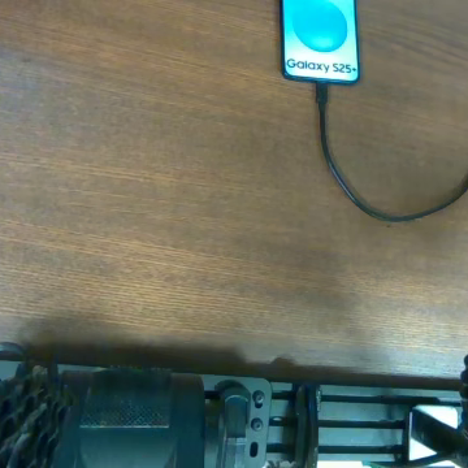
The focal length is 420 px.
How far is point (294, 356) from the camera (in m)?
0.36
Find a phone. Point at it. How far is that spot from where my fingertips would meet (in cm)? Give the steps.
Where the fingertips would meet: at (263, 384), depth ≈ 9.5 cm
Phone: at (320, 24), depth ≈ 39.7 cm
Forward = object depth − fingertip depth = 39.7 − 9.5 = 30.2 cm
Right of the fingertips ≈ 5.1 cm
Down from the fingertips ≈ -23.3 cm
Distance = √(forward² + right² + down²) = √(30.2² + 5.1² + (-23.3)²) = 38.5 cm
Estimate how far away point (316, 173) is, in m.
0.39
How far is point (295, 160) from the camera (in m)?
0.38
